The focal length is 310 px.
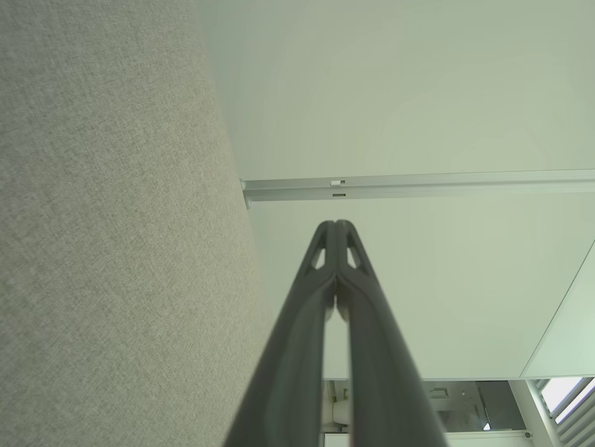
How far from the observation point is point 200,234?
0.29m

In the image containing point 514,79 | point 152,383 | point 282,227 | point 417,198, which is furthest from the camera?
point 282,227

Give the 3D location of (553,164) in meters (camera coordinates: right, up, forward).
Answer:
(0.525, 0.121, 0.566)

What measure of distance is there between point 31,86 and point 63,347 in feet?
0.40

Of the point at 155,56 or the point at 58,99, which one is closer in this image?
the point at 58,99

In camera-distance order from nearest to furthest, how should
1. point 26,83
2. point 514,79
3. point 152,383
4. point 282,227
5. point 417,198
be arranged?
1. point 26,83
2. point 152,383
3. point 514,79
4. point 417,198
5. point 282,227

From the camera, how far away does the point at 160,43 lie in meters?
0.23

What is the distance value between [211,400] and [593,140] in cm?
76.7

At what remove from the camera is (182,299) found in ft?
0.84

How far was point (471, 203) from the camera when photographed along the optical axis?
2.194 feet

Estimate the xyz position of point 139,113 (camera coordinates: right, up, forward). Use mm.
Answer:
(-105, 74, 210)

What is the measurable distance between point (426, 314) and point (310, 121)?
0.68 meters

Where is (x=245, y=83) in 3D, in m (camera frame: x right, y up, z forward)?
(-0.099, 0.273, 0.597)

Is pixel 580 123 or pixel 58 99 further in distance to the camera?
pixel 580 123

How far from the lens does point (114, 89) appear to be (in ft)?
0.62

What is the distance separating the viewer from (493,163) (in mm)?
591

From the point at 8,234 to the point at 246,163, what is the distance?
59.6 centimetres

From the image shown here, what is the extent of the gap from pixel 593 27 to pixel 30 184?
2.357 feet

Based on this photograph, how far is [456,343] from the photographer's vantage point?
96.6 centimetres

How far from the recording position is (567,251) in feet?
2.27

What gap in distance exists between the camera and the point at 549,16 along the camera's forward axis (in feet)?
1.39

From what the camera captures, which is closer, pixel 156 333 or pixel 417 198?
pixel 156 333

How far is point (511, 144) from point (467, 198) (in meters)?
0.15
